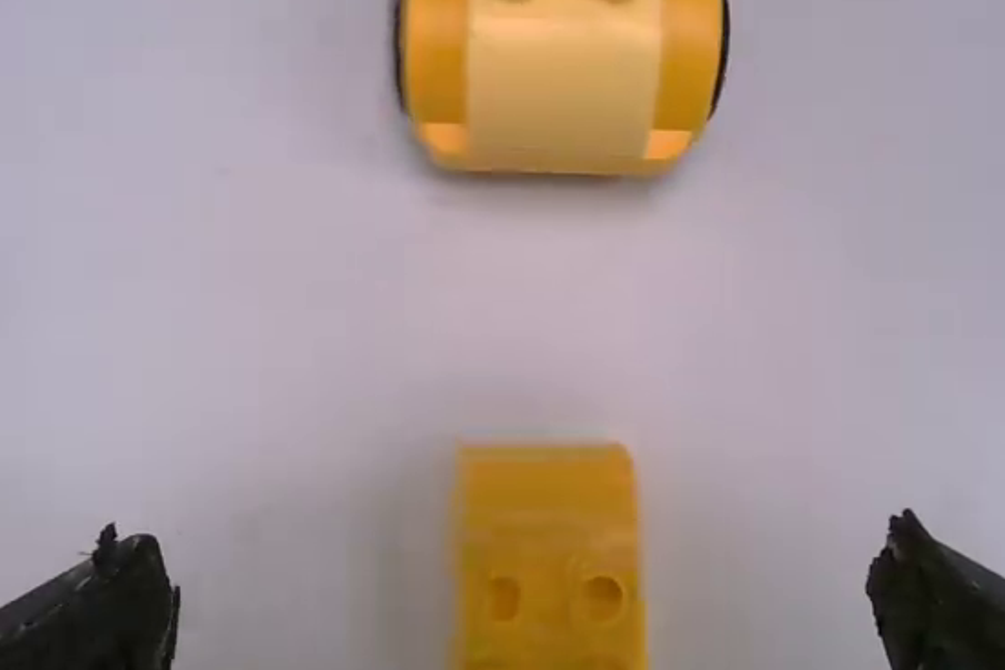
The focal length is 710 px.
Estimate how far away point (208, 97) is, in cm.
15.2
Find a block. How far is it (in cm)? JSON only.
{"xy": [552, 601], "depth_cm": 11.5}
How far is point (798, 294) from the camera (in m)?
0.146
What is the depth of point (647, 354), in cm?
14.4
